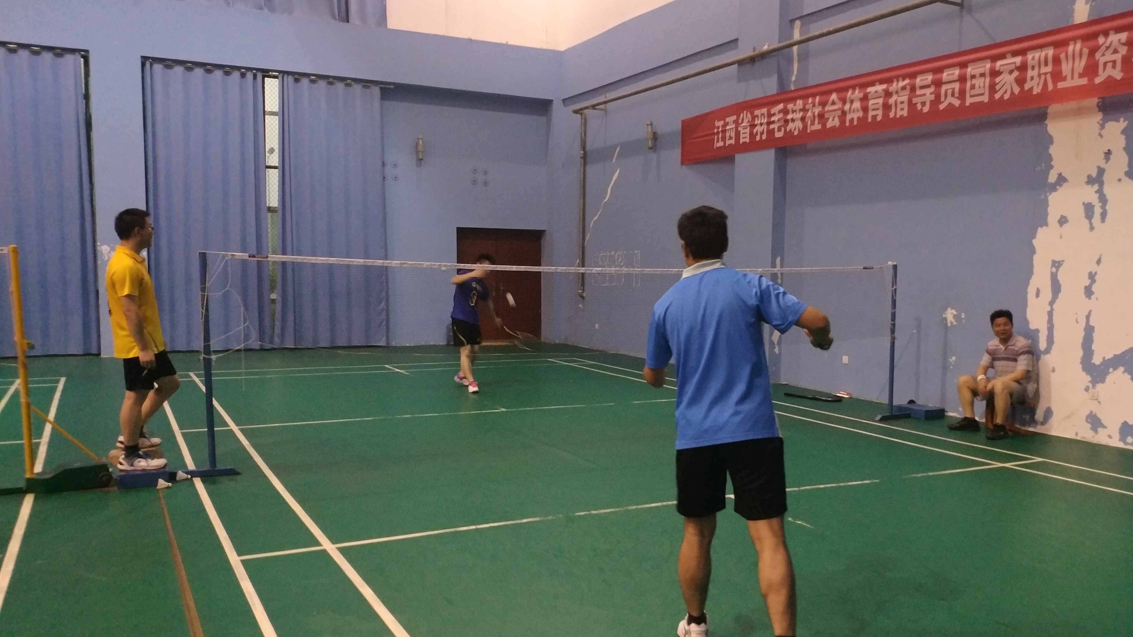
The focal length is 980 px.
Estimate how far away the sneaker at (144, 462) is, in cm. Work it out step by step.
Edge pixels: (114, 463), (167, 461)
Real size across the view ≈ 35.1 cm
Apparent size = sqrt((167 - 114)^2 + (463 - 461)^2) = 53 px
Depth = focal length * real size / apparent size = 980 * 35.1 / 53 = 649.0 cm
